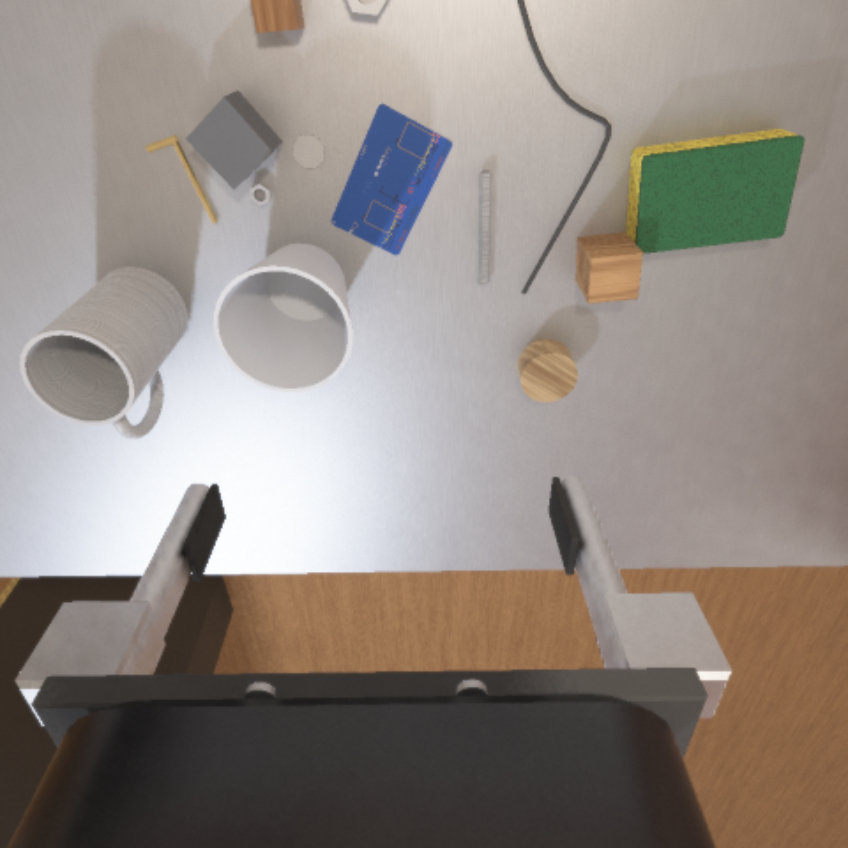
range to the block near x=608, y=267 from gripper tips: 30.7 cm
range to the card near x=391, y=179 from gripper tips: 31.7 cm
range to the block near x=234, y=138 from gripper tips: 30.5 cm
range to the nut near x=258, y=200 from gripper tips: 32.9 cm
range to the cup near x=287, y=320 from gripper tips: 33.5 cm
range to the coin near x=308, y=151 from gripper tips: 32.4 cm
